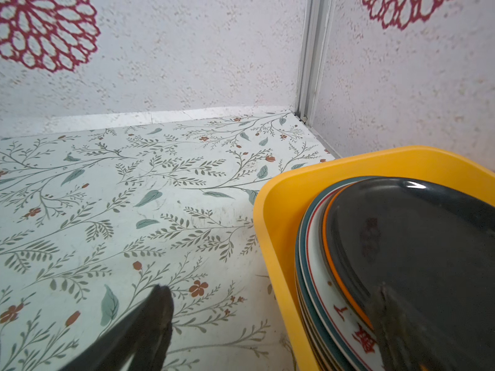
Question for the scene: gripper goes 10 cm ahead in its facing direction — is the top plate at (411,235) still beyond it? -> nope
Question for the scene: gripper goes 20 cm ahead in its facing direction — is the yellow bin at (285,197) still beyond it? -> nope
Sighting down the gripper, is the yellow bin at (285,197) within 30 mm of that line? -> yep
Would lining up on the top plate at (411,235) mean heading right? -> yep
